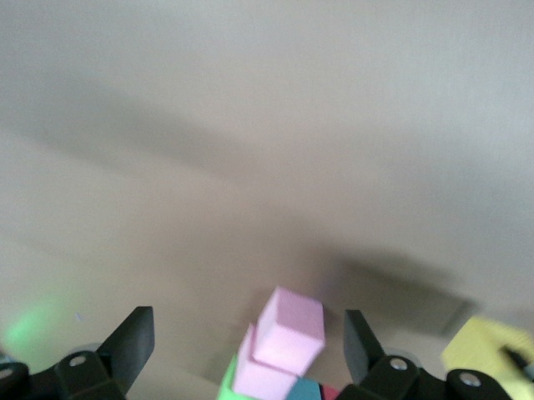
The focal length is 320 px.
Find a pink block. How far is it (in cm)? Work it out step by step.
Position in the image: (289, 341)
Edges: (279, 367), (304, 296)
Size in the image = √((304 - 279)² + (367 - 296)²) = 75 px
Real size ≈ 8.5 cm
Depth = focal length × real size / size in the image = 320 × 8.5 / 75 = 36.3 cm
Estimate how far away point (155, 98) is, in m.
0.308
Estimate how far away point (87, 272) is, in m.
0.408
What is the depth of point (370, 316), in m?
0.399
